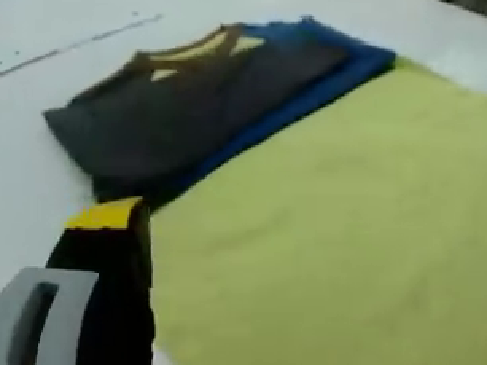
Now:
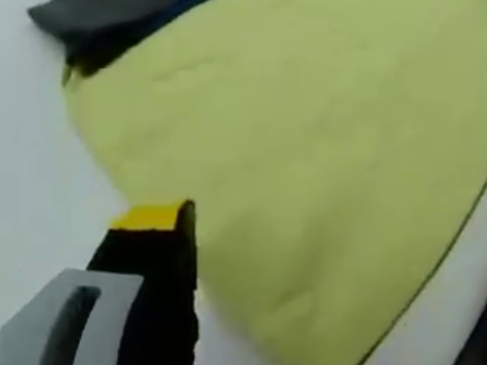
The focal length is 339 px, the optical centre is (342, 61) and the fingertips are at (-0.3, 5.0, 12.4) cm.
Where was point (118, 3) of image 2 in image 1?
[149, 142]
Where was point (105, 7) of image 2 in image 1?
[134, 145]
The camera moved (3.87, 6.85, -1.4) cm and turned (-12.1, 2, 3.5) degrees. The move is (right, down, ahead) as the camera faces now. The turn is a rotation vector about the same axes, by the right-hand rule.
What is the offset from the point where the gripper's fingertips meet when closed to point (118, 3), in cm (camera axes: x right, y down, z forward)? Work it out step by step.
In image 1: (149, 142)
Lens distortion: too large to triangulate
Depth by eye ≈ 24.2 cm
Right of the camera ≈ -19.2 cm
Down from the camera ≈ -4.9 cm
From the fingertips = (right, down, depth) - fingertips = (-19.2, -4.9, 24.2) - (-0.3, 5.0, 12.4) = (-18.9, -9.9, 11.8) cm
If I closed now, would that point be between the fingertips? no
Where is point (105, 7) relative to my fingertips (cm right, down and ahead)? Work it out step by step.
In image 1: (134, 145)
Lens distortion: too large to triangulate
Depth by eye ≈ 23.7 cm
Right of the camera ≈ -20.3 cm
Down from the camera ≈ -4.6 cm
From the fingertips = (right, down, depth) - fingertips = (-20.3, -4.6, 23.7) - (-0.3, 5.0, 12.4) = (-20.0, -9.6, 11.3) cm
If I closed now, would that point be between the fingertips? no
